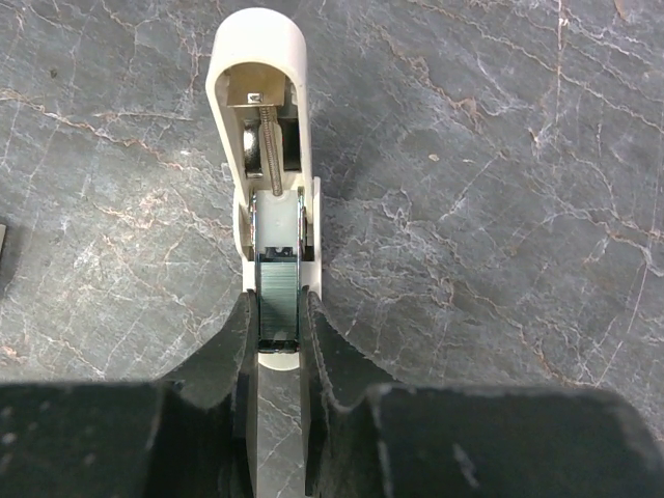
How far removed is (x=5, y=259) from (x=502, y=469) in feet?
0.592

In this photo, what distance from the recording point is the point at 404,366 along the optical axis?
0.547 ft

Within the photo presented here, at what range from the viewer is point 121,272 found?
157 millimetres

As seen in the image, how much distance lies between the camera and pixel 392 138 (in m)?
0.166

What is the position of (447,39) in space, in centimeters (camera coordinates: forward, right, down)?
(16.8, 4.2, -7.6)

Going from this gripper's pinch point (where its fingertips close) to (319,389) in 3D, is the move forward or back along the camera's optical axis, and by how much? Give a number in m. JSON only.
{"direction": "back", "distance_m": 0.075}

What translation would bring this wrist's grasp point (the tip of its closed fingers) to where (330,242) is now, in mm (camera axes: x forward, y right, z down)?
(16, 16, -20)

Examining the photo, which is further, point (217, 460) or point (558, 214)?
point (558, 214)

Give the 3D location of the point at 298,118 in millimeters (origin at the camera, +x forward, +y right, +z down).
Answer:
(110, -9, -32)

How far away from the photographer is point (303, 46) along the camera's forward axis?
99 millimetres

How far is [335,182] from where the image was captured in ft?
0.540

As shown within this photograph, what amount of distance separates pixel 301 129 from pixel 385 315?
0.083m

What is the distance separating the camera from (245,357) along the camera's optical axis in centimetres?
9.0

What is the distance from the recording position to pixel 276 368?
162 mm

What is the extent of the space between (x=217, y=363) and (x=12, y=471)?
57 mm

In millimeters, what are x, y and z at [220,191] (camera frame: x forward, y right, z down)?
(161, -41, -21)

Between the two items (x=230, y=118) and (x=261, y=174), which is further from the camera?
(x=261, y=174)

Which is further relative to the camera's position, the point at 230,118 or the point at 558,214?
the point at 558,214

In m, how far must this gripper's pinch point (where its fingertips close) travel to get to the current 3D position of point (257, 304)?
0.017

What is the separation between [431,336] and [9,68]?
0.604ft

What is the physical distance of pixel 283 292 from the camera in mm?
141

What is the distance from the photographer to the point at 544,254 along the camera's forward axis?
171mm

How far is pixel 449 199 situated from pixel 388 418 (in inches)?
5.63

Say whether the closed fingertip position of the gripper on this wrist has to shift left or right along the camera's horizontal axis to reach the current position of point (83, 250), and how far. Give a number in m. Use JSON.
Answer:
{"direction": "left", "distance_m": 0.074}

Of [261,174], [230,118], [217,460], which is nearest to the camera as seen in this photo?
[217,460]

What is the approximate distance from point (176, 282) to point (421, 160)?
100 millimetres

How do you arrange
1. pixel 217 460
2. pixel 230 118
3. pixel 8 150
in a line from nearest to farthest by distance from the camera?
pixel 217 460, pixel 230 118, pixel 8 150
